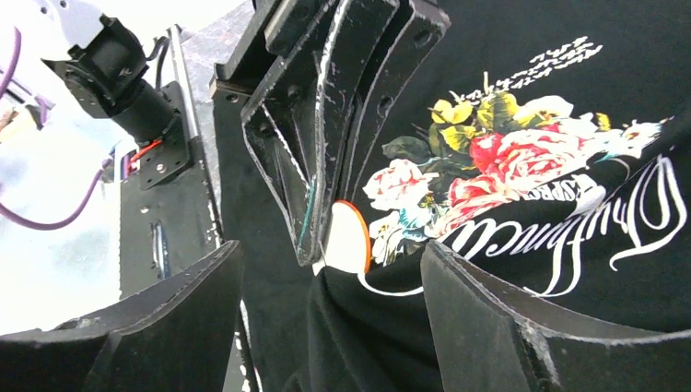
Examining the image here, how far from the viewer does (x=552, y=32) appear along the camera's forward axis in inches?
13.88

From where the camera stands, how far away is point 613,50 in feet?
1.07

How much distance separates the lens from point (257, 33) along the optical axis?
0.18 metres

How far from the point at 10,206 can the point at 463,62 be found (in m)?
0.65

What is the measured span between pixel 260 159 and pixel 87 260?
0.34m

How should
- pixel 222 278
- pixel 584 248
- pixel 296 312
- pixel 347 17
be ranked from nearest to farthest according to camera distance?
pixel 222 278 < pixel 347 17 < pixel 584 248 < pixel 296 312

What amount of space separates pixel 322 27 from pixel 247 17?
0.52m

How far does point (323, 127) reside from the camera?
167 millimetres

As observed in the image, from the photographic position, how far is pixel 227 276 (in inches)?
4.74

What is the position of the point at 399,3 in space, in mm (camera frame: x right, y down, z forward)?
(21, -76, 159)

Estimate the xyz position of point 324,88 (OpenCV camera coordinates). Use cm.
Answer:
(-0.8, -4.3, 16.0)

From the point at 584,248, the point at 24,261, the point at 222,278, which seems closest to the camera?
the point at 222,278

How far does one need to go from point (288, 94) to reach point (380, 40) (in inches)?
1.94

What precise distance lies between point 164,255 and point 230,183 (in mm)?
96

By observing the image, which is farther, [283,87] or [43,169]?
[43,169]

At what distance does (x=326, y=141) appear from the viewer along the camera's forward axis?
6.65 inches

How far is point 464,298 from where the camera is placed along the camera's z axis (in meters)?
0.10

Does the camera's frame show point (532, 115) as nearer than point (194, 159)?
Yes

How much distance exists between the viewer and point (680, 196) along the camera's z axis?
0.26m

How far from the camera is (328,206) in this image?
17.7cm

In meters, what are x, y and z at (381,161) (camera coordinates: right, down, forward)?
(0.031, -0.029, 0.343)

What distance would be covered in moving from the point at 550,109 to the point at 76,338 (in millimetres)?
346

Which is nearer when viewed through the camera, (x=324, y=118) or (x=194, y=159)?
(x=324, y=118)
